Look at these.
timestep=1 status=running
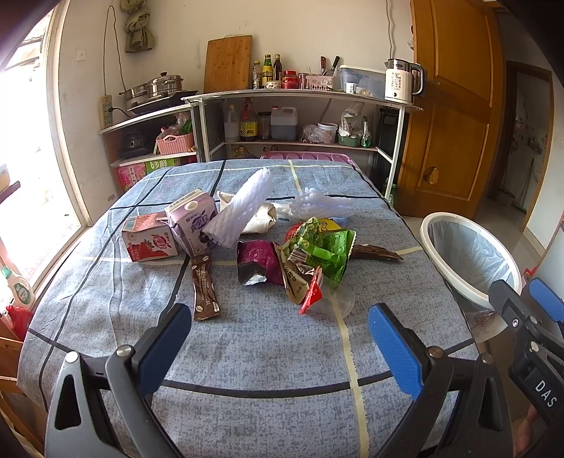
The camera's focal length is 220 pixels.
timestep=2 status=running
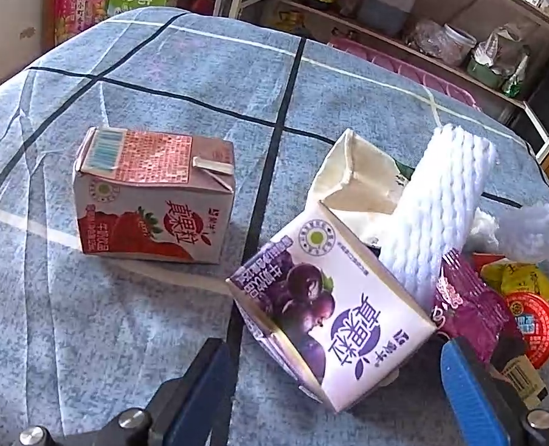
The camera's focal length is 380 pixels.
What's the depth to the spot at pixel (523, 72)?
~98.4 cm
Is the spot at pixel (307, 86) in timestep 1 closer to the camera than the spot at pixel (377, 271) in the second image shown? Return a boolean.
False
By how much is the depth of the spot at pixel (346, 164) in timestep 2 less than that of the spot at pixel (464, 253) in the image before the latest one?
12.2 cm
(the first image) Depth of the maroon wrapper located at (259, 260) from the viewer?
~20.9 cm
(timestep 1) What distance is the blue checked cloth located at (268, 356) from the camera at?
~15.8 cm
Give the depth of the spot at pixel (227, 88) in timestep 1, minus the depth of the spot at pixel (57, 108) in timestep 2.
85.0 cm
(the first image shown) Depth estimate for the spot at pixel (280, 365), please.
~15.3 cm
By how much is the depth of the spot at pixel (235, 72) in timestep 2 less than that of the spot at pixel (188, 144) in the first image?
63.8 cm
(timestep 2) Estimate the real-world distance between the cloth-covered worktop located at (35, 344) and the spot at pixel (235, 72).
~28.5 cm
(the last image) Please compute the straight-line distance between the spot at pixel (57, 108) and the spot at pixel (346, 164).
~21.3 cm
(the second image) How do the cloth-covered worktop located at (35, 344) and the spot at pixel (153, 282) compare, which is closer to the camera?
The cloth-covered worktop located at (35, 344)
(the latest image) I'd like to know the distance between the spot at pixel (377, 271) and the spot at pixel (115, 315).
~11.4 cm
